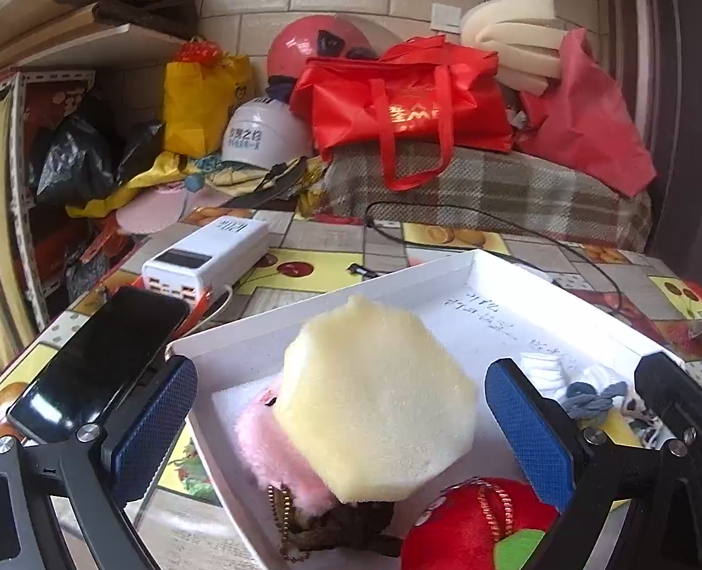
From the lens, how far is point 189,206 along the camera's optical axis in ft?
2.012

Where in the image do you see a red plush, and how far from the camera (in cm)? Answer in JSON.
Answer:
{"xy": [463, 542], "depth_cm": 9.2}

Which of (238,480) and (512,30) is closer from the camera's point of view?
(238,480)

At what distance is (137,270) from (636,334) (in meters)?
0.479

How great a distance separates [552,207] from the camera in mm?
590

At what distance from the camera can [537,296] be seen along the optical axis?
297 millimetres

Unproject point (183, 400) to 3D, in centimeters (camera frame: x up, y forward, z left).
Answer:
(-3.7, 9.6, 5.2)

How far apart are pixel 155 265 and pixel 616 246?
0.789 m

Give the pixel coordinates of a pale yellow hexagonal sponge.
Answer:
(373, 401)

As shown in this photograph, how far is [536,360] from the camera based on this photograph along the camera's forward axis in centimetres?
19.9

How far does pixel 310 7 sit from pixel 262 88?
277mm

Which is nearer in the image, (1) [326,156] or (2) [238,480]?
(2) [238,480]

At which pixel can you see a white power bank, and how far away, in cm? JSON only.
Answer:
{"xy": [206, 257], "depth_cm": 29.0}

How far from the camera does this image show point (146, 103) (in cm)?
80.2

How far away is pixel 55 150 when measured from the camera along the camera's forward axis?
551 millimetres

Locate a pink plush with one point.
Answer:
[259, 440]

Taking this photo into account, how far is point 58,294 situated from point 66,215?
8.65 inches

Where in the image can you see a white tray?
(322, 308)

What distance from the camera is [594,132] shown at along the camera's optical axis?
507 millimetres

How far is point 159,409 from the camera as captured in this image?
0.265 feet

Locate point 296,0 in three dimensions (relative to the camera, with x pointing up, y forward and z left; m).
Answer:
(0.771, 0.707, 0.144)

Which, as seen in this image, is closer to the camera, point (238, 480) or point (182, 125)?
point (238, 480)

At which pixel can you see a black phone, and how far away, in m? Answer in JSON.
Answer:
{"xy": [102, 355], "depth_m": 0.188}
